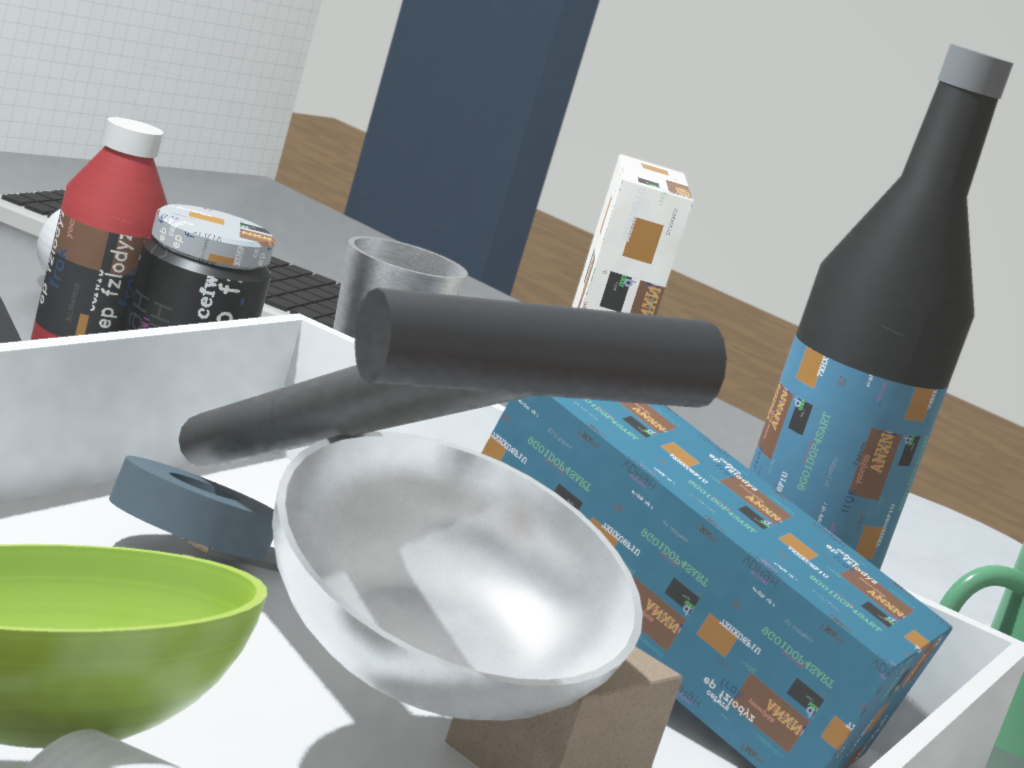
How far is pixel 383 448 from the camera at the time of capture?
69.2cm

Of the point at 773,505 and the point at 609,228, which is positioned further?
the point at 609,228

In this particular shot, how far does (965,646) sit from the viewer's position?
790 mm

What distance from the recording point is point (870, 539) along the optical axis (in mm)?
873

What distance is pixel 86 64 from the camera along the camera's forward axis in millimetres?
1482

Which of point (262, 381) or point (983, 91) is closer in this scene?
point (983, 91)

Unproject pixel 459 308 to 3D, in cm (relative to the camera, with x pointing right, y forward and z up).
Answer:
(-1.5, 52.0, 2.1)

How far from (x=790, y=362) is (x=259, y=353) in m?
0.26

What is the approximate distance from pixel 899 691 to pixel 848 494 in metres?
0.13

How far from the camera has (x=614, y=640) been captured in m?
0.66

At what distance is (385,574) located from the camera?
68.7 cm

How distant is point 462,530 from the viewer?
707 mm

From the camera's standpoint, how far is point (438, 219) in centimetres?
323.8

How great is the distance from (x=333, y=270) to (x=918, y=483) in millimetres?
3127

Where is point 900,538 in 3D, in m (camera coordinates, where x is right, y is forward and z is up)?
(0.241, 1.142, -0.096)

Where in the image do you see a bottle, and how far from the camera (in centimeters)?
(885,328), 84.1 centimeters

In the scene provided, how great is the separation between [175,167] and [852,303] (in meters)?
0.88

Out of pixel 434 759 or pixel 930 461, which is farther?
pixel 930 461
